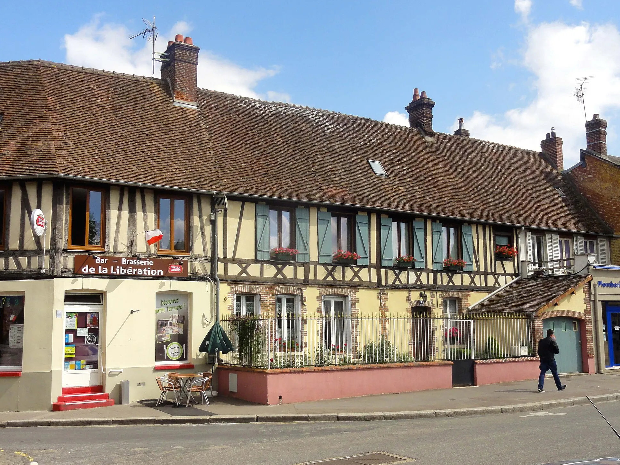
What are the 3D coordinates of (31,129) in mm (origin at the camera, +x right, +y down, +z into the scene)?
(-6906, -2552, 16081)

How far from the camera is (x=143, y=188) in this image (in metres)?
16.0

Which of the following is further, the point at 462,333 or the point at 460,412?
the point at 462,333

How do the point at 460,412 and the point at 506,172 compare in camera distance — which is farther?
the point at 506,172

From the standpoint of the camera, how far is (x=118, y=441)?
1028 centimetres

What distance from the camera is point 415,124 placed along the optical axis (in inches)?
1031

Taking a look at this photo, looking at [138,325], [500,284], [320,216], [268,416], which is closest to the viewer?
[268,416]

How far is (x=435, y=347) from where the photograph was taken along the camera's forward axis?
17283 mm

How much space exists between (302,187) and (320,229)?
1.30 meters

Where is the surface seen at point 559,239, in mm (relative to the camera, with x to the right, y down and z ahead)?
(9182, 272, 23937)

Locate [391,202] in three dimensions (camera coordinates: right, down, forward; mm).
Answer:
(2485, -924, 19850)

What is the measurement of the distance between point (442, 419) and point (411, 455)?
4.42m

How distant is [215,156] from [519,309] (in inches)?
399

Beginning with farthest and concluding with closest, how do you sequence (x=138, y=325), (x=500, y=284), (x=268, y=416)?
(x=500, y=284)
(x=138, y=325)
(x=268, y=416)

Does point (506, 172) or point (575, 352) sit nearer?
point (575, 352)

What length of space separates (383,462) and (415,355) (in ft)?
28.9

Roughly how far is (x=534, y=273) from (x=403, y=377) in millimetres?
8737

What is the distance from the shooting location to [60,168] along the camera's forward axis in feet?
48.9

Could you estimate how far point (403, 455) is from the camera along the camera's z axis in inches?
339

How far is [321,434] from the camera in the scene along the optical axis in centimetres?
1067

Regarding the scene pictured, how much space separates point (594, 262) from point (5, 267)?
58.7 feet

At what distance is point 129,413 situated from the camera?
538 inches

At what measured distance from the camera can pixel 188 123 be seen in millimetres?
19013
